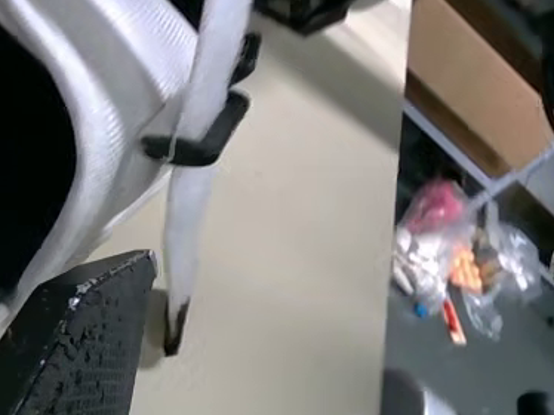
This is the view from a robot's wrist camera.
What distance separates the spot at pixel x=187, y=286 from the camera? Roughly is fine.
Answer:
15 centimetres
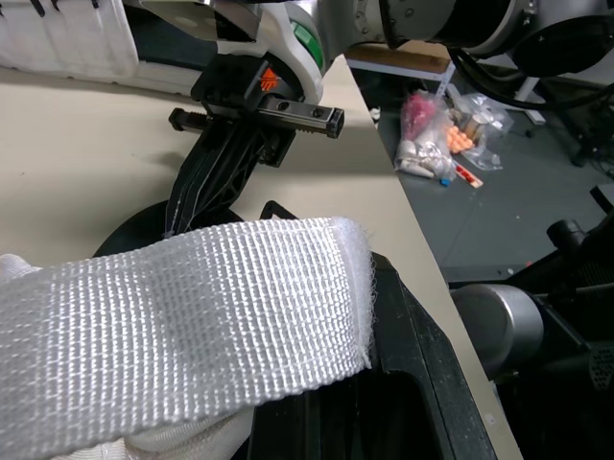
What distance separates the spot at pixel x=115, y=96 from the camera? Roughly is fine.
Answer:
29 centimetres
